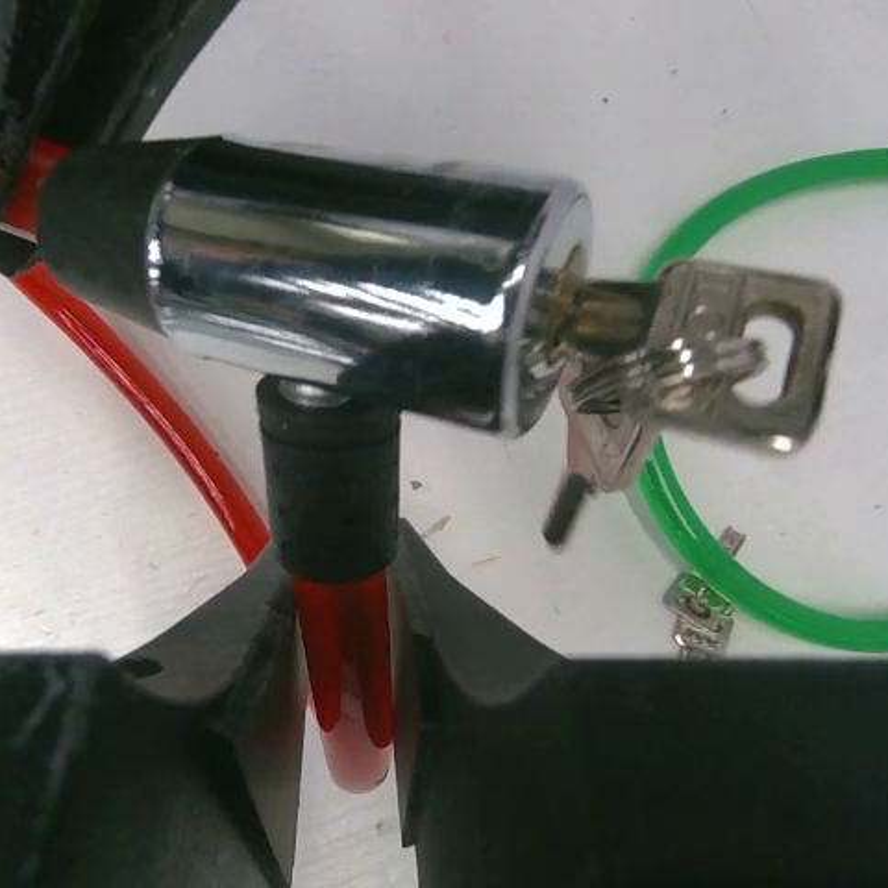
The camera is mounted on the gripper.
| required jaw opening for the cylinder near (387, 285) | 0.9 inches. |
